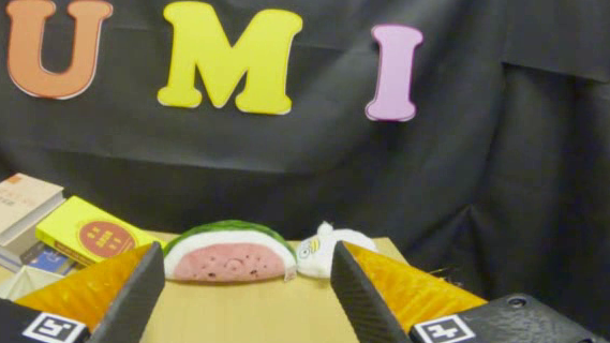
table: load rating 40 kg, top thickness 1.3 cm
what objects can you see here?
A watermelon-slice plush, a small white plush, some boxes or books, a table, a black cloth and colourful letters are in view, along with the gripper's fingers.

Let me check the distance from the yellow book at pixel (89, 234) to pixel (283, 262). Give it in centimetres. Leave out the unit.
41.5

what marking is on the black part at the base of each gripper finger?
a black and white square marker

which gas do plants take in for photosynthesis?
carbon dioxide

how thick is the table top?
1.3 cm

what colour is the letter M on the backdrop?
The letter M is yellow.

